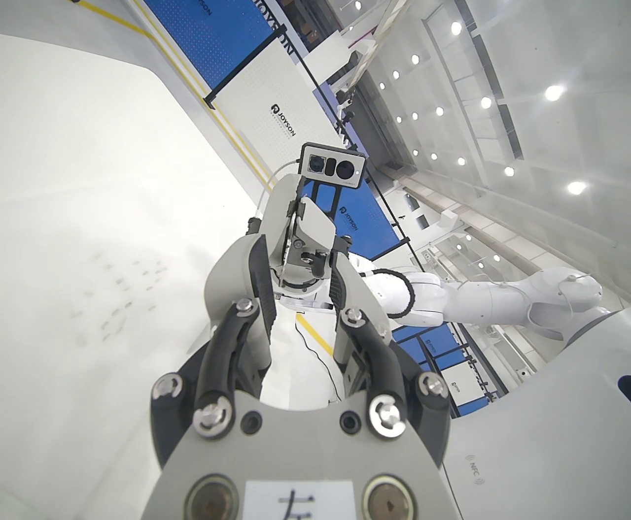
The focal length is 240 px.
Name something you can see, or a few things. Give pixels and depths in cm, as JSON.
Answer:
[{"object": "worktop", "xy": [75, 196], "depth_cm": 22.4}]

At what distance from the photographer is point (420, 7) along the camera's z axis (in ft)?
13.890

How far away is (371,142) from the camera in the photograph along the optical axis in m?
7.141

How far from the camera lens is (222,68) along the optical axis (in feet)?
7.906

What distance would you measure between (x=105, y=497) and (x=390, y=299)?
1.011 ft

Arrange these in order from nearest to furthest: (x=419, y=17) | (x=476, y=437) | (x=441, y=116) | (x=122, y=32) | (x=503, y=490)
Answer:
(x=503, y=490) < (x=476, y=437) < (x=122, y=32) < (x=419, y=17) < (x=441, y=116)

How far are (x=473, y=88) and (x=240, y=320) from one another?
252.28 inches

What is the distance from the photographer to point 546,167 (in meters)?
3.916

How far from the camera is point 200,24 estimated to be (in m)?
2.211

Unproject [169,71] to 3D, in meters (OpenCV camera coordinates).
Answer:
(-1.419, -1.959, 2.303)

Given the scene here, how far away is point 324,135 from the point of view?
265.2cm

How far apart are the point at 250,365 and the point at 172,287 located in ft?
0.805

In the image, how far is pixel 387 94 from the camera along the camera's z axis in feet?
21.494

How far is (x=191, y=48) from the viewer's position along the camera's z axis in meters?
2.334

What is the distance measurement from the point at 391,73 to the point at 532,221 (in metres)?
5.174

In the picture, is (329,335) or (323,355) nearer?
(323,355)

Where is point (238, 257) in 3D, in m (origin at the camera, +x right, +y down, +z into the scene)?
(-0.030, -0.002, 0.103)

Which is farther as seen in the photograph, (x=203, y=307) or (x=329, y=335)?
(x=329, y=335)
